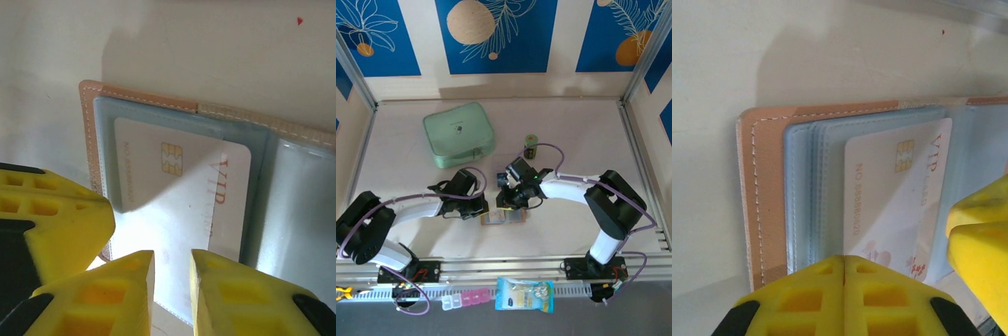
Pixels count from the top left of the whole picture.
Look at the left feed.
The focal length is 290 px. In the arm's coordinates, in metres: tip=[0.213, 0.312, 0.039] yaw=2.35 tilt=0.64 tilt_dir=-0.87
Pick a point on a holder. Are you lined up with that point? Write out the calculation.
Holder: at (149, 98)
Going straight down, the gripper lands at: (201, 235)
Gap right in the picture ≈ -0.029 m
Gap up in the picture ≈ 0.047 m
Picture right, in the arm's axes = (cos(yaw), sin(yaw)) = (cos(2.35), sin(2.35)) = (-0.703, 0.711)
Picture up, in the arm's axes = (-sin(yaw), cos(yaw)) = (-0.711, -0.703)
Move = gap right * picture right + gap up * picture up = -0.029 * (-0.703, 0.711) + 0.047 * (-0.711, -0.703) = (-0.013, -0.054) m
Goal = tip + move = (0.213, 0.312) + (-0.013, -0.054) = (0.200, 0.258) m
Length of the move = sqrt((-0.013)^2 + (-0.054)^2) = 0.056 m
Lined up (within 0.02 m)? 0.056 >= 0.02, so no
